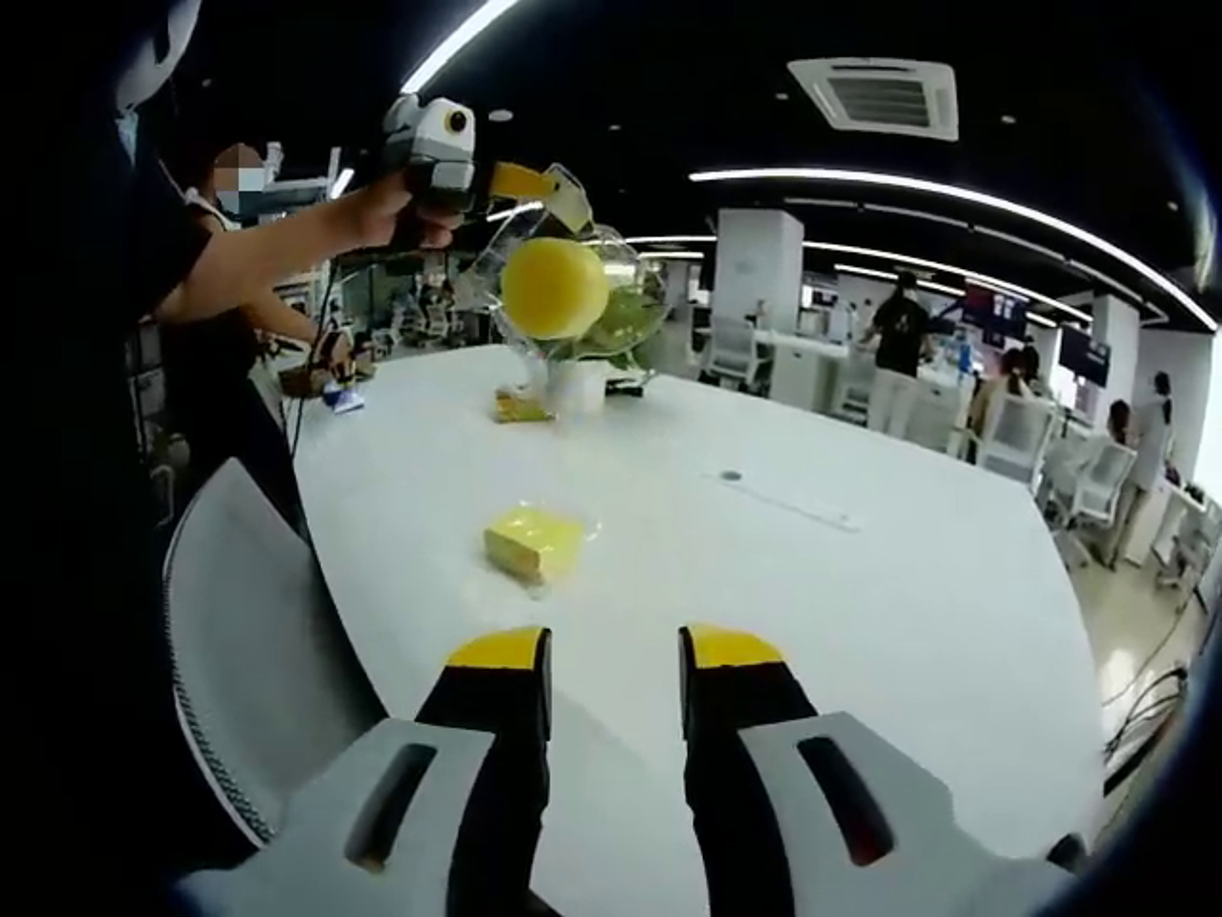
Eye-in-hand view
Operator: If a depth cutoff kept only the closer of the yellow block at x=535, y=545 and the yellow round sample, would the yellow block at x=535, y=545 be kept?
Robot: No
Operator: In a depth visualization where nearer surfaces are drawn brighter, which would appear darker, the yellow block at x=535, y=545 or the yellow round sample?
Robot: The yellow block
